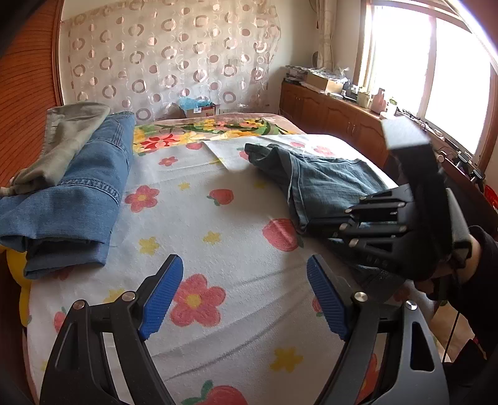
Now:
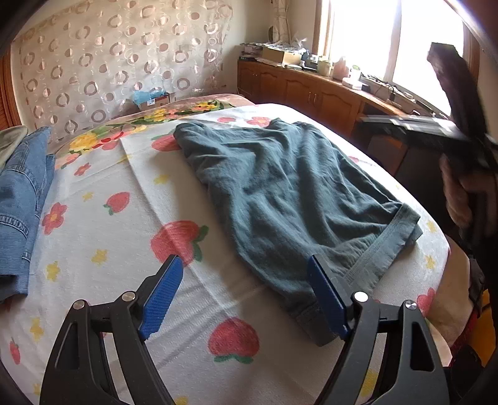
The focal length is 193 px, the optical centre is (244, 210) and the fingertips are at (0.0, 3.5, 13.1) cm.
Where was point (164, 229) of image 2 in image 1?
[271, 223]
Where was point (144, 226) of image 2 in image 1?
[255, 220]
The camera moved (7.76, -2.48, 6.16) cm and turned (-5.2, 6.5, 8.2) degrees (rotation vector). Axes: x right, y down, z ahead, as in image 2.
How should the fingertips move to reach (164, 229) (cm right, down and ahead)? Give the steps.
In image 1: (271, 223)
Lens distortion: too large to triangulate
Estimated depth ~ 16.0 cm
Right of the camera ~ -7.1 cm
Down from the camera ~ 1.7 cm
Offset = (right, down, depth) - fingertips = (-7.1, 1.7, 16.0) - (0.0, 3.5, 13.1) = (-7.1, -1.8, 2.9) cm
Between the fingers? no
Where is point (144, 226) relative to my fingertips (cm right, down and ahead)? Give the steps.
In image 1: (255, 220)
Lens distortion: too large to triangulate
Estimated depth ~ 16.0 cm
Right of the camera ~ -9.1 cm
Down from the camera ~ 1.5 cm
Offset = (right, down, depth) - fingertips = (-9.1, 1.5, 16.0) - (0.0, 3.5, 13.1) = (-9.1, -2.0, 2.9) cm
Between the fingers? no
